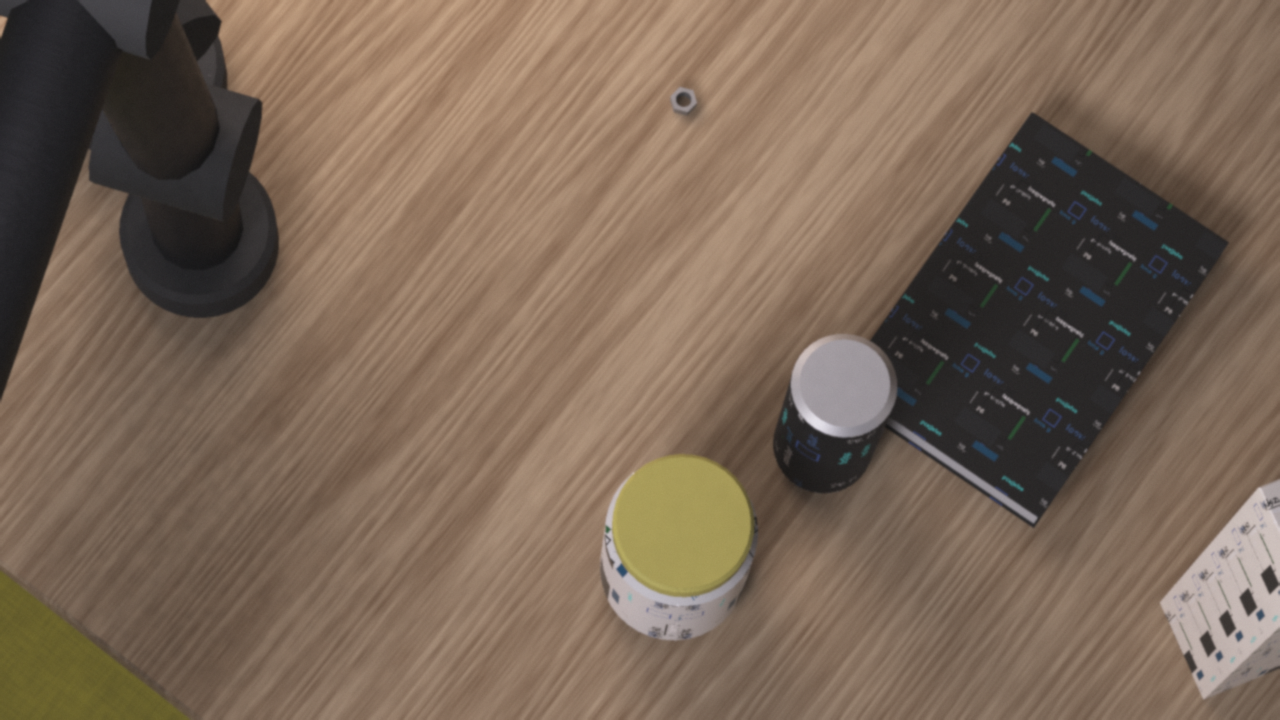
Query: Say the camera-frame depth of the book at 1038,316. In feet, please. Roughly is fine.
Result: 7 feet.
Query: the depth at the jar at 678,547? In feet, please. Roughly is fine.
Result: 6 feet.
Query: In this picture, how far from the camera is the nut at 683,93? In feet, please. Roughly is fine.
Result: 7 feet.
